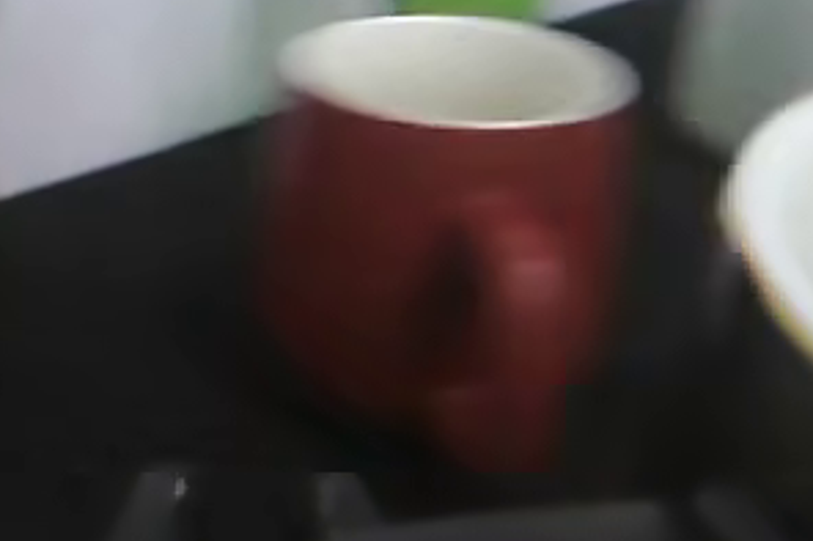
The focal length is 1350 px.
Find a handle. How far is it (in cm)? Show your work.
Position in the image: (498, 418)
Endpoints: (487, 474), (530, 211)
Size in the image = sqrt((530 - 487)**2 + (474 - 211)**2) = 266 px
Physical size ~ 6.0 cm
Distance = focal length * physical size / size in the image = 1350 * 6.0 / 266 = 30.5 cm
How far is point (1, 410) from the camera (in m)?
0.330
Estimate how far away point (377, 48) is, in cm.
36.3
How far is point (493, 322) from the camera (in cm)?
28.0
